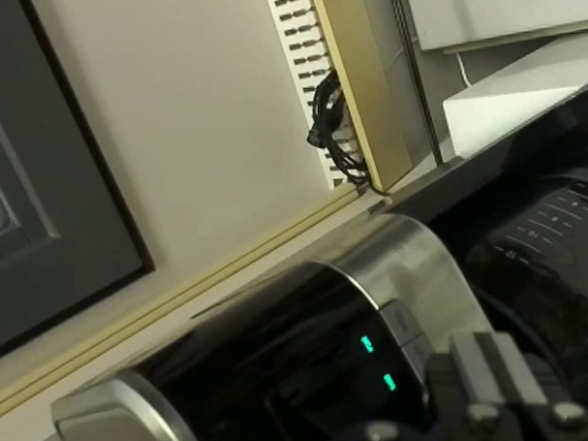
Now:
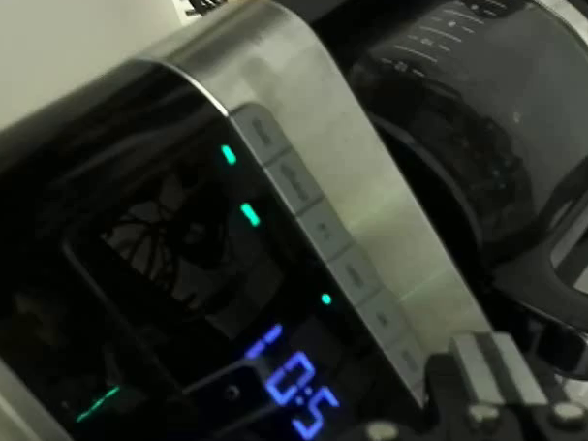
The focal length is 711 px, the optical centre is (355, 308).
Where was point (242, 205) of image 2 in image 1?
[384, 375]
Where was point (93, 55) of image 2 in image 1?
[256, 204]
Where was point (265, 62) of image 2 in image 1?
[404, 266]
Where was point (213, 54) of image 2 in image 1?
[366, 259]
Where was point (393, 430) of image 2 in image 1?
on the gripper
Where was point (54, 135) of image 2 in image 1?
[256, 318]
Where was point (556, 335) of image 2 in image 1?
out of view
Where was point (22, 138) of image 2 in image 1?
[235, 319]
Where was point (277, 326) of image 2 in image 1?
out of view
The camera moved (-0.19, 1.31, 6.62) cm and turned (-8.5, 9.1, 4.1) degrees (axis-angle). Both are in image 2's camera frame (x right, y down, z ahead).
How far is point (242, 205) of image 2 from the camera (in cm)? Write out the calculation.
In image 1: (384, 375)
Lens distortion: small
With the camera's turn undone = (384, 375) rotated by (8.5, -9.1, -4.1) degrees = (272, 271)
Parallax in y = 271 − 205 = 66 px
Pixels from centre = 271 − 308 = -37 px
Depth = (focal length × move down − pixels from centre × move ahead) ÷ parallax = (711 × 1.31 − (-37) × 6.62) ÷ 66 = (931.41 − (-244.94)) ÷ 66 = 1176.35 ÷ 66 = 17.8 cm
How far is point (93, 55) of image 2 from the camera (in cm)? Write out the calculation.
In image 1: (256, 204)
Lens distortion: small
With the camera's turn undone = (256, 204) rotated by (8.5, -9.1, -4.1) degrees = (120, 99)
Parallax in y = 99 − 55 = 44 px
Pixels from centre = 99 − 308 = -209 px
Depth = (focal length × move down − pixels from centre × move ahead) ÷ parallax = (711 × 1.31 − (-209) × 6.62) ÷ 44 = (931.41 − (-1383.58)) ÷ 44 = 2314.99 ÷ 44 = 52.6 cm
